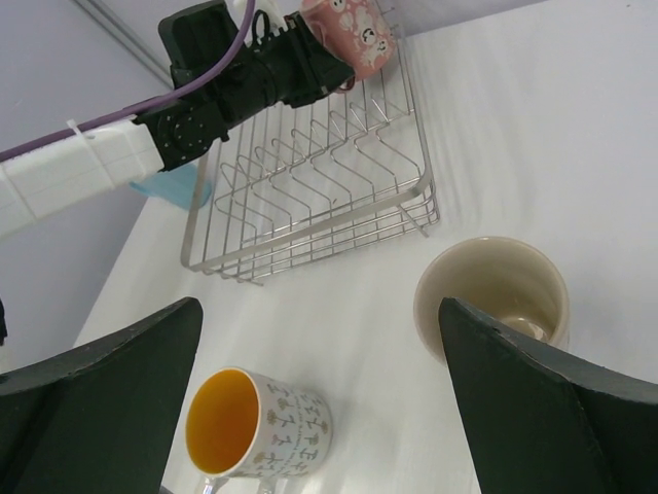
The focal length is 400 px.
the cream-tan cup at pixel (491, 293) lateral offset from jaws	right 134 millimetres
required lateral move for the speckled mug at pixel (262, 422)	left
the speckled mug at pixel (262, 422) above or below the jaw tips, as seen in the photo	below
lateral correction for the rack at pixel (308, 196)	left
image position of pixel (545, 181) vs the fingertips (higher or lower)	higher
